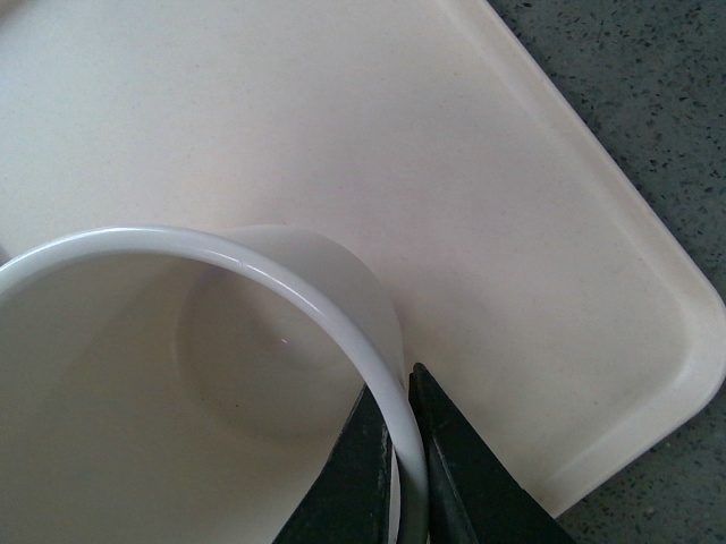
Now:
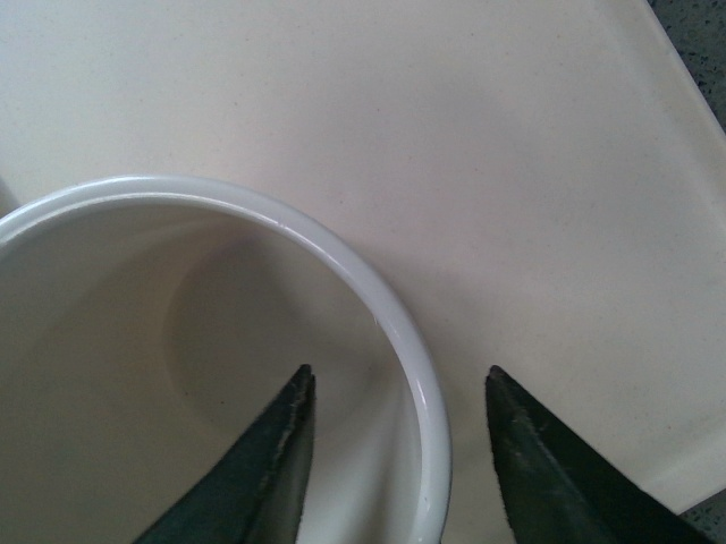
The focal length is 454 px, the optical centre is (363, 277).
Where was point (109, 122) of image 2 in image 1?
[82, 182]
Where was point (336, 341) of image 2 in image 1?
[290, 352]
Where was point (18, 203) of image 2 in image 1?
[9, 257]
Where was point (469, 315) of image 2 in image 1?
[404, 318]
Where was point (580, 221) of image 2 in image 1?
[493, 227]
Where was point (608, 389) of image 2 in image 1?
[537, 373]
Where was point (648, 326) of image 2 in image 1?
[565, 314]
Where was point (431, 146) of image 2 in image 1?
[357, 176]
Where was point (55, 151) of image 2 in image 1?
[37, 210]
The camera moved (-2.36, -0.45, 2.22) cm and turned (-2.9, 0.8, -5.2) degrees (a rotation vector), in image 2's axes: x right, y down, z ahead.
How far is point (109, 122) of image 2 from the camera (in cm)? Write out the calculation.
In image 1: (82, 182)
Lens distortion: small
Without the rotation = (82, 182) rotated by (2.9, -0.8, 5.2) degrees = (80, 131)
Disparity in x = 80 - 109 = -29 px
Pixels from centre = 80 - 363 = -283 px
Depth = (focal length * move right - pixels from centre * move ahead) / disparity = (454 * (-2.36) - (-283) * 2.22) / (-29) = (-1071.44 - (-628.26)) / (-29) = -443.18 / (-29) = 15.3 cm
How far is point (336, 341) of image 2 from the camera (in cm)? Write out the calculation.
In image 1: (290, 352)
Lens distortion: small
Without the rotation = (290, 352) rotated by (2.9, -0.8, 5.2) degrees = (279, 322)
Disparity in x = 279 - 336 = -57 px
Pixels from centre = 279 - 363 = -84 px
Depth = (focal length * move right - pixels from centre * move ahead) / disparity = (454 * (-2.36) - (-84) * 2.22) / (-57) = (-1071.44 - (-186.48)) / (-57) = -884.96 / (-57) = 15.5 cm
